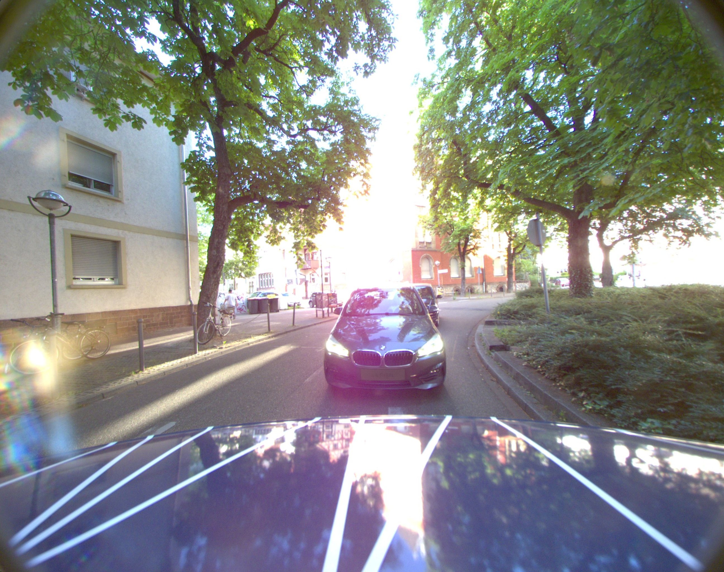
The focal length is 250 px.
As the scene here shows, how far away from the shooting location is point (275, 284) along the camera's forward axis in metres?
43.8

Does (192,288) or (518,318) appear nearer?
(518,318)

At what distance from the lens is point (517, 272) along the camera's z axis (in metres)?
36.1

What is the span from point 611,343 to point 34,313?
12.4 metres

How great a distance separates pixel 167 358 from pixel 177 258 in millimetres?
5789

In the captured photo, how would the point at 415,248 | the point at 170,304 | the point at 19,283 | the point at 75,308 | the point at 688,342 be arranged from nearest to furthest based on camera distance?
the point at 688,342 < the point at 19,283 < the point at 75,308 < the point at 170,304 < the point at 415,248

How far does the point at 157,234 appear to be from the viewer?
32.8 feet

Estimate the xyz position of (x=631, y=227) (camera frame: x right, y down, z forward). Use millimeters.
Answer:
(16370, -3725, 15550)

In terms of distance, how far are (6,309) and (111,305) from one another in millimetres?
2173

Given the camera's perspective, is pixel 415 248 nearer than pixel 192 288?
No

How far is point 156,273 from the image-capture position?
989cm

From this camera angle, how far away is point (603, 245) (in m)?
15.8

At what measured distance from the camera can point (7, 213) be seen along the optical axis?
6521mm

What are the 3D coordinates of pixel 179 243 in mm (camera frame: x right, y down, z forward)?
(-7785, -1931, 10744)

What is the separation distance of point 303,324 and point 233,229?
17.0 ft

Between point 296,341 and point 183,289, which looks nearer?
point 296,341

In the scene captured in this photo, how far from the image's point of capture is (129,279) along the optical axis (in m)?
9.08

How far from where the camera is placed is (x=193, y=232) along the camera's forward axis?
11.3m

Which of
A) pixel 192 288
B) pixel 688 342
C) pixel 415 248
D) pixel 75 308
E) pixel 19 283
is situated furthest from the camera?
pixel 415 248

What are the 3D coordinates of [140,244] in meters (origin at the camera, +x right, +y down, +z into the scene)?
(-8.27, -1.63, 9.43)

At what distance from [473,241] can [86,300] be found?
26.8m

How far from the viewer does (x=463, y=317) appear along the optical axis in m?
12.0

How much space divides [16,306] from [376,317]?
30.8 ft
